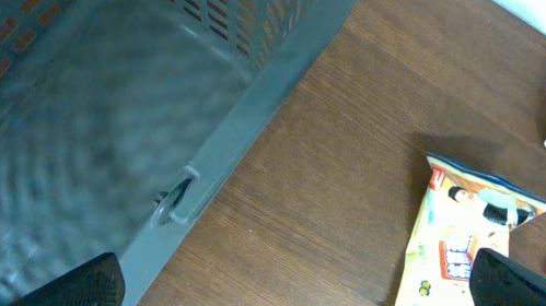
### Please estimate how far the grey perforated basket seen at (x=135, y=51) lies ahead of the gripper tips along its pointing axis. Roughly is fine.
33cm more.

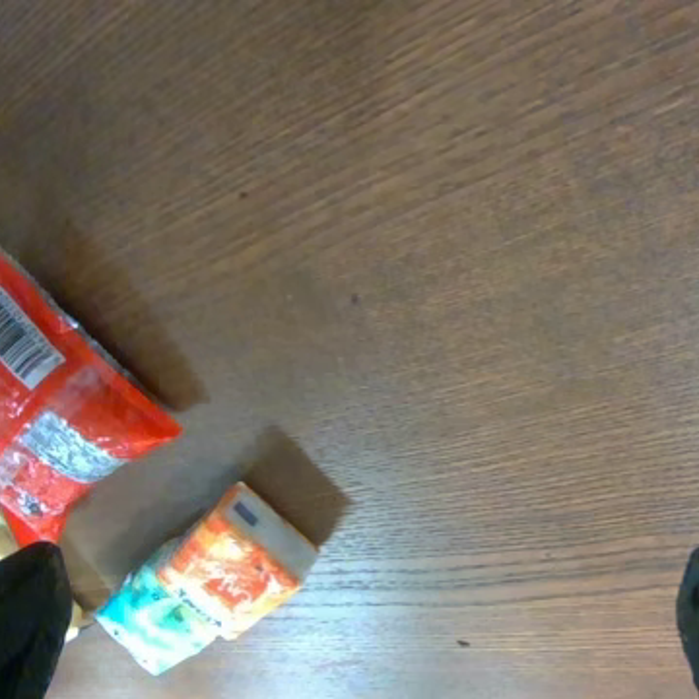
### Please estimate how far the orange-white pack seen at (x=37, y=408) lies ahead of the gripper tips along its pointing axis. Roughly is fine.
17cm more.

